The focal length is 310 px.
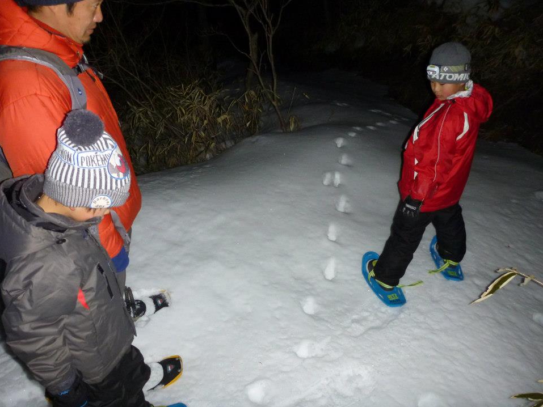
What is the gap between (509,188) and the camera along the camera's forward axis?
264 centimetres

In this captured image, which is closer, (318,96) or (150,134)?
(150,134)

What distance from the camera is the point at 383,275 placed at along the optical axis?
1613 mm

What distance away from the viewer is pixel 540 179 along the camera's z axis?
9.28ft

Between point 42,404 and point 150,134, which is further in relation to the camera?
point 150,134

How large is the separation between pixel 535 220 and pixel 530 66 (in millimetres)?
3167

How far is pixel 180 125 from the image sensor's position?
391cm

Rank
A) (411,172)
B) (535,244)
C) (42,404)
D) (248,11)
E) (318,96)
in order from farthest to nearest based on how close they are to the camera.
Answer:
(318,96) > (248,11) > (535,244) > (411,172) > (42,404)

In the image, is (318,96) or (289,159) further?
(318,96)

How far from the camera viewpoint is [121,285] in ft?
4.23

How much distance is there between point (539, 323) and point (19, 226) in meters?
2.21

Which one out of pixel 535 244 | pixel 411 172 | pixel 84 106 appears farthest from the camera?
pixel 535 244

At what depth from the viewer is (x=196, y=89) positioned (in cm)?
365

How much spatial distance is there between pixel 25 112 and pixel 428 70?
1597mm

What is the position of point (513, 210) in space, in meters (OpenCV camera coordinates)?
(1.84, 0.05, 2.37)

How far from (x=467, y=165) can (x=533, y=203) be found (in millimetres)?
1457

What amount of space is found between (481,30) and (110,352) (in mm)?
6211

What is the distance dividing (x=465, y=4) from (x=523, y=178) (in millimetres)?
4306

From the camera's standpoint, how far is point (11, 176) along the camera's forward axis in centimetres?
95

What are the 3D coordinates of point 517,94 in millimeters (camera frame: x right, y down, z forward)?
(3316, -1475, 4212)

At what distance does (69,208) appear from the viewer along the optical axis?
0.86m

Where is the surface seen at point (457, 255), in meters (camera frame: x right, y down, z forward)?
(1.04, 0.29, 1.75)

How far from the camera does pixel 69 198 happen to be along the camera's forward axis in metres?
0.81
